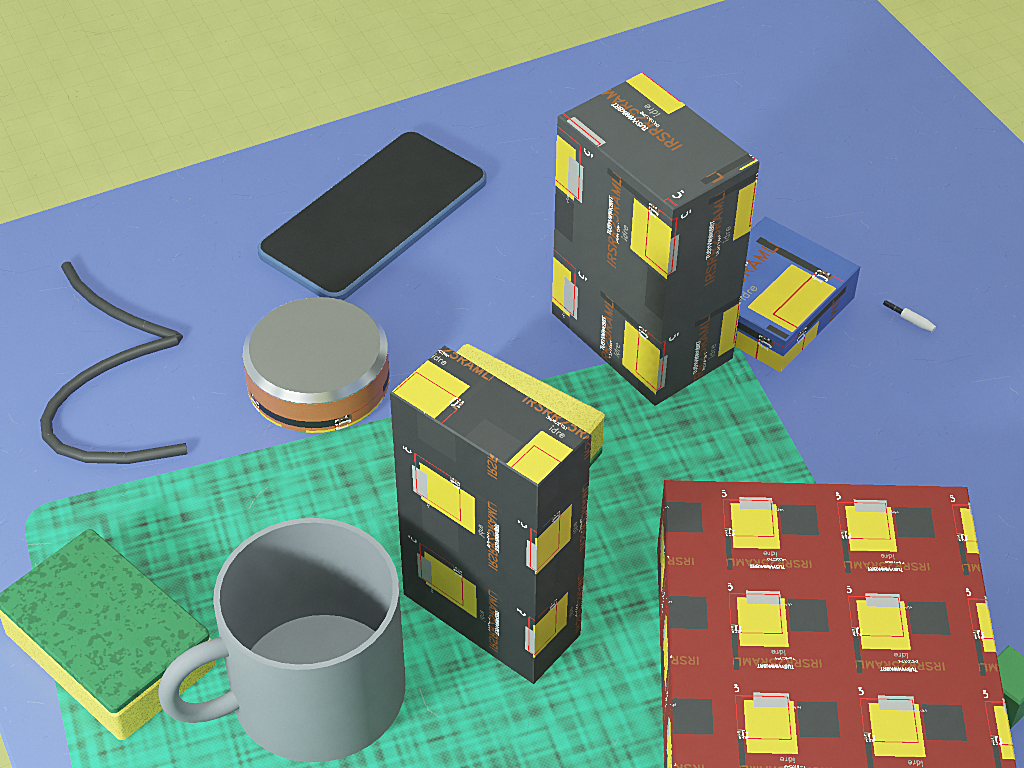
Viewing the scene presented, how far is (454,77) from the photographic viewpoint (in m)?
2.56

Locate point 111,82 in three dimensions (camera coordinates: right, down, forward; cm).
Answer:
(-55.0, -41.4, 255.1)

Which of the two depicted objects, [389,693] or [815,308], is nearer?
[389,693]

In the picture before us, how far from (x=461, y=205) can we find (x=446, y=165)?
3.3 cm

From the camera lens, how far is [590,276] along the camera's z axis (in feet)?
3.58

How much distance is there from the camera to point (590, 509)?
3.449ft

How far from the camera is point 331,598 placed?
3.234ft

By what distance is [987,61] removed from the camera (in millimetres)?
2589

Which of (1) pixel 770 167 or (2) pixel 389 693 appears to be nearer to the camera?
(2) pixel 389 693

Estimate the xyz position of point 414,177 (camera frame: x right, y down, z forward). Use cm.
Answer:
(-6.4, -13.6, 122.5)

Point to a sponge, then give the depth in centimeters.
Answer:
(101,630), 95.7 centimeters

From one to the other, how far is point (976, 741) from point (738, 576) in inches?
5.60

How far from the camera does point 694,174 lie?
1002mm

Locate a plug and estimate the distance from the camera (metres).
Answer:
(911, 317), 1.145 metres

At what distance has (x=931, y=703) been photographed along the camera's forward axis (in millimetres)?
895

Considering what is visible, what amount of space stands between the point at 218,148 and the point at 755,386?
1.48m

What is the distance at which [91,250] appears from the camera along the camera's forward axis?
1190mm

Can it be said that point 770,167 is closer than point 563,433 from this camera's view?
No

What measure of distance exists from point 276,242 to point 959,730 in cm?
53.5
